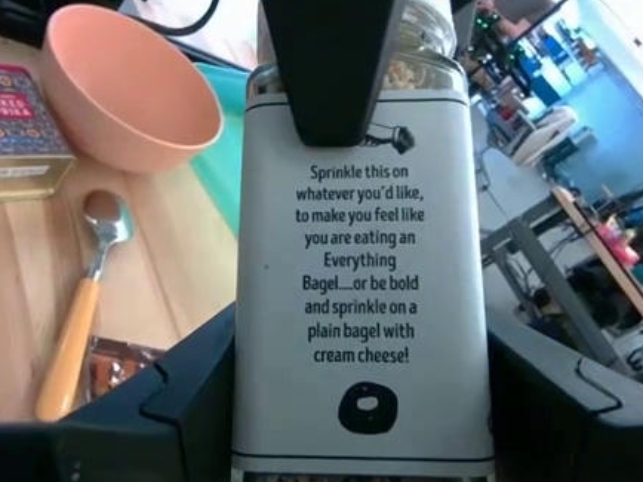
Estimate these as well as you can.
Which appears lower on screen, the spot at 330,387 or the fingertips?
The spot at 330,387.
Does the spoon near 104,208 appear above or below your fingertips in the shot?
Above.
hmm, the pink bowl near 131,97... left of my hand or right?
Left.
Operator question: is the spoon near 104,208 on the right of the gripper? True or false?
False.
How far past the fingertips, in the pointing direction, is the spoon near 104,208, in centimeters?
26.0 centimeters.
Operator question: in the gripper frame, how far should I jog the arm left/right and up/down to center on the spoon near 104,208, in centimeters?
Left by 17.4 centimeters; down by 5.0 centimeters.
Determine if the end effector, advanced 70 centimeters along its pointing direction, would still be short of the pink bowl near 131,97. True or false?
False.
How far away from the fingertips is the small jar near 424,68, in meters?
0.055 meters.
